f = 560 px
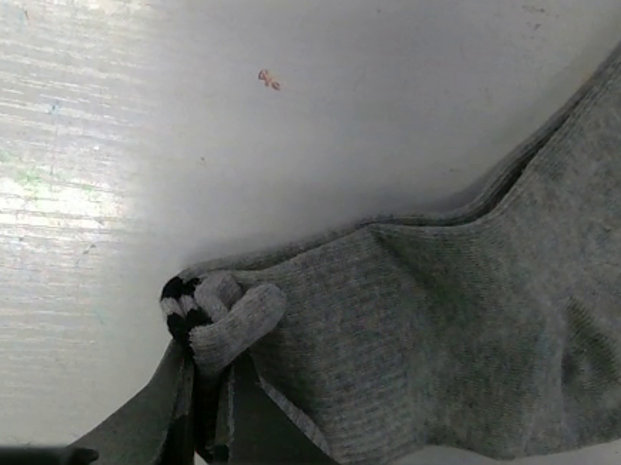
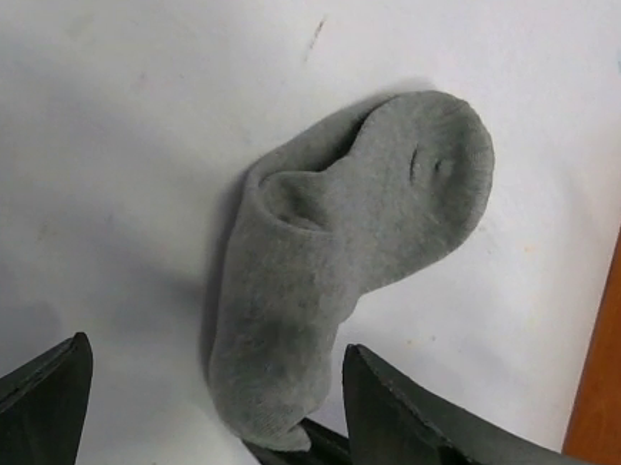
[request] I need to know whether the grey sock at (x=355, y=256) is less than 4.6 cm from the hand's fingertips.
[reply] no
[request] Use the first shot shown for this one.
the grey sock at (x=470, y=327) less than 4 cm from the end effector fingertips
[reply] no
